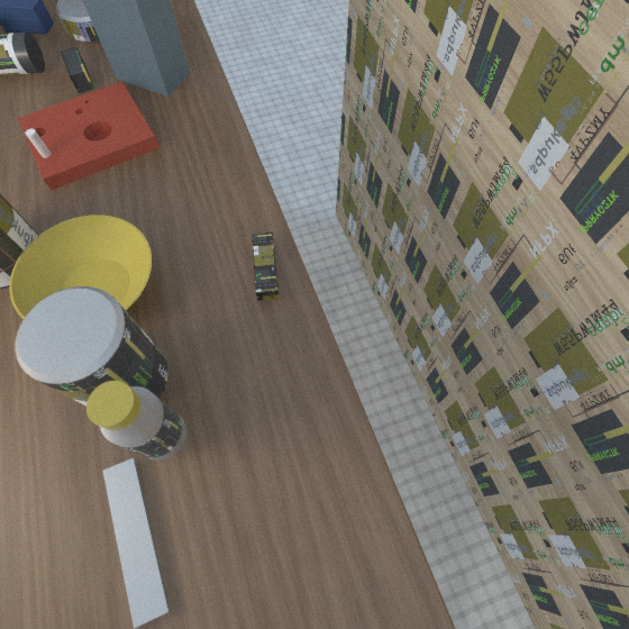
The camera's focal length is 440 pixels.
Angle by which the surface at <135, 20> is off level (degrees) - 90°
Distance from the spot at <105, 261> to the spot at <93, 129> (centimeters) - 19 cm
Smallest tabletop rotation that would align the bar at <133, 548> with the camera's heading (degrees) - 23°
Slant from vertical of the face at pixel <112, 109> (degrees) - 90°
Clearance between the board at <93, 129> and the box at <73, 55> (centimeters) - 3 cm
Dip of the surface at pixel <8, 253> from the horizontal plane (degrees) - 90°
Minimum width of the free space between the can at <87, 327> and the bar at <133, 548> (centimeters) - 4 cm
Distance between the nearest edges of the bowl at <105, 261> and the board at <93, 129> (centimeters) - 9 cm
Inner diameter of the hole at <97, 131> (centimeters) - 3 cm
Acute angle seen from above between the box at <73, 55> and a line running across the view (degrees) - 64°
